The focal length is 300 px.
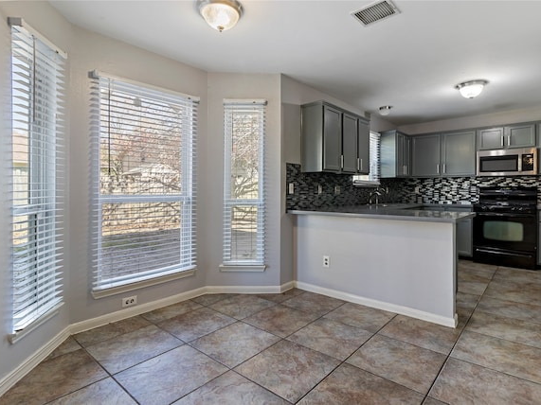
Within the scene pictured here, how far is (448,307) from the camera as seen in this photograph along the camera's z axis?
7.98ft

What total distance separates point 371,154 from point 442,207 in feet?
5.04

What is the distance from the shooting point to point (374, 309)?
2.81 m

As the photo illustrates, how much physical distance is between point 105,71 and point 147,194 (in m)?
1.06

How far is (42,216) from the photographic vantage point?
211cm

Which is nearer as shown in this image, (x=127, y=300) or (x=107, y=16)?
(x=107, y=16)

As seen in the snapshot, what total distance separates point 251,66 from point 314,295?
8.13 ft

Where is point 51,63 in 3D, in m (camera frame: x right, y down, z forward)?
(-1.52, -0.97, 2.16)

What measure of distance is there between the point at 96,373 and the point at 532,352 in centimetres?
288

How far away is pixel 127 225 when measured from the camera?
267 centimetres

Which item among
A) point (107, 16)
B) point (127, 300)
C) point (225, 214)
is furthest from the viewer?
point (225, 214)

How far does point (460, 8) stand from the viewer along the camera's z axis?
2036 mm

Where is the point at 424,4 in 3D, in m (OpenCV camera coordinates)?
(1.05, -1.35, 2.00)

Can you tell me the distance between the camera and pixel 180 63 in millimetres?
3012

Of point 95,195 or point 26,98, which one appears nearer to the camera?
point 26,98

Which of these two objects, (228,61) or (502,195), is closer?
(228,61)

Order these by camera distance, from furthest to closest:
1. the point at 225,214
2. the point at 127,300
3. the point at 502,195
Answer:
the point at 502,195 → the point at 225,214 → the point at 127,300

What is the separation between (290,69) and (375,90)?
4.20 feet

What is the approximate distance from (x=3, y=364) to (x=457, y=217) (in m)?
3.22

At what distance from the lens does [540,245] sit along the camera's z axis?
4.08 m

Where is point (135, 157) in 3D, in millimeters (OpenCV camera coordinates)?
(-1187, -395, 2695)

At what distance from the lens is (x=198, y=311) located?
2.81 m

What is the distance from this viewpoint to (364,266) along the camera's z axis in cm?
295
